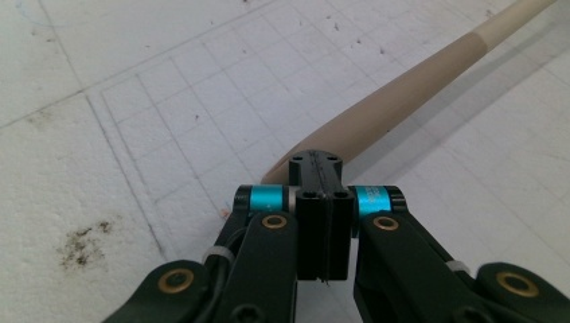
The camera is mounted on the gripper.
Prompt: Estimate how far the point at 105,124 lies from the point at 426,125 in the physical scene.
Response: approximately 15.4 cm

Prompt: distance from camera to the point at 426,125?
Response: approximately 13.7 cm

Prompt: depth from camera for the point at 235,246
Response: approximately 7.3 cm

Prompt: Is the point at 473,260 located more distant from the camera compared to the point at 339,277? Answer yes or no.
Response: yes

Prompt: At what distance from the camera does the point at 105,124 appear?
Response: approximately 14.0 cm

Prompt: Distance of the point at 147,244 from the lens?
Response: approximately 11.5 cm

Prompt: How far is the point at 235,246 away from the point at 339,277?
Response: approximately 3.0 cm

